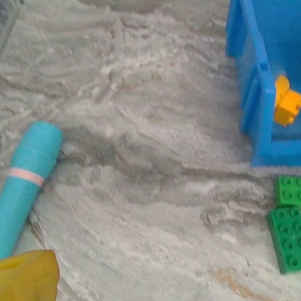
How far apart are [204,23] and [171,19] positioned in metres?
0.05

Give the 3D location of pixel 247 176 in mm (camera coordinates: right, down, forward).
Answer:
(115, 30, 357)

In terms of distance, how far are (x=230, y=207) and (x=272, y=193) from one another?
5.2 centimetres

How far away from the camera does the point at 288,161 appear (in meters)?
0.33

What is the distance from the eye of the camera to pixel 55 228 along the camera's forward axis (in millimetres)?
343

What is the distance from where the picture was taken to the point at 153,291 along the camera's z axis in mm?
304

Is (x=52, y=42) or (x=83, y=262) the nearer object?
(x=83, y=262)

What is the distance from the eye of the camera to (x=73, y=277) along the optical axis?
31.6 cm

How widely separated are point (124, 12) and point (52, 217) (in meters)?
0.35

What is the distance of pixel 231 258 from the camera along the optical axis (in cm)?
31.3

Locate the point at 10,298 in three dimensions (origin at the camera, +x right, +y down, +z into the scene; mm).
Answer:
(-32, 34, 73)

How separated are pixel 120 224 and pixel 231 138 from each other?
17.1 centimetres

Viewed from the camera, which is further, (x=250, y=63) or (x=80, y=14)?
(x=80, y=14)

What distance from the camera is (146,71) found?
44.8 centimetres

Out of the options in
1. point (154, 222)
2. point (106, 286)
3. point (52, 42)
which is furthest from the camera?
point (52, 42)

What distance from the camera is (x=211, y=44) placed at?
46.9 centimetres

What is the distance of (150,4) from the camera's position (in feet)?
1.72
